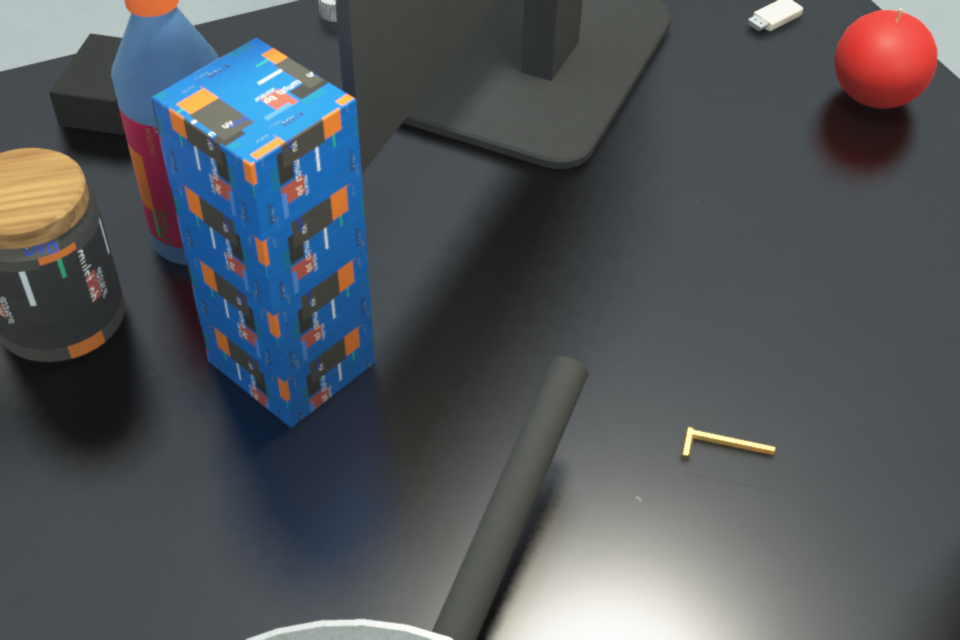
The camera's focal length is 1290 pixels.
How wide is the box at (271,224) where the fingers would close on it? 103 mm
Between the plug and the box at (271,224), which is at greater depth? the plug
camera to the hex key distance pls 750 mm
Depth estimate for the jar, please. 724 mm
